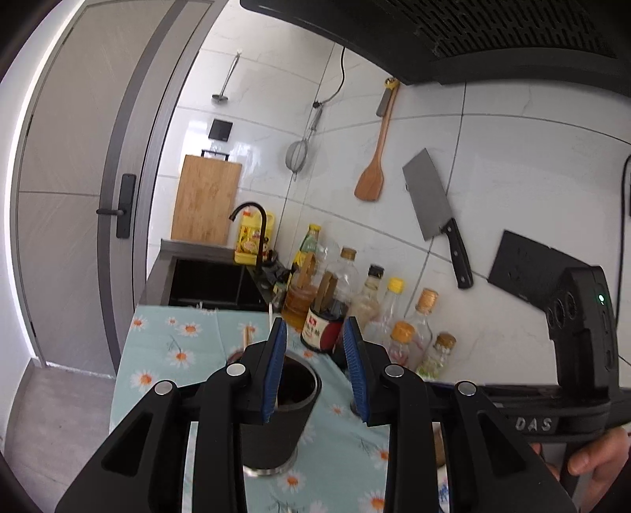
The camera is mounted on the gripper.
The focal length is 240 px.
**Question:** Estimate how far from the lens the spot at pixel [361, 201] is. Measure in centimetres.
**Answer:** 62.6 centimeters

**Question:** What's the distance between the spot at pixel [211, 184] and the spot at pixel [348, 424] (centimetres)?
**Answer:** 95.2 centimeters

**Question:** In three-dimensional space, how far apart are the spot at pixel [254, 132] and the spot at pixel [195, 129] (centimetres)?
**Answer:** 25.8 centimeters

**Question:** Tell me the distance from the viewpoint to the spot at pixel [242, 276]. Measure in centimetres.
**Answer:** 101.7 centimeters

**Question:** From where this photo was taken, how far away is the spot at pixel [211, 184] (centimetres)?
**Answer:** 90.1 centimeters

**Question:** Camera distance of the spot at pixel [254, 132] (centimetres)?
**Answer:** 91.2 centimeters

**Question:** If you stretched a string from the spot at pixel [482, 376] straight to the spot at pixel [361, 201], how long would it be (centimetres)?
**Answer:** 50.3 centimeters

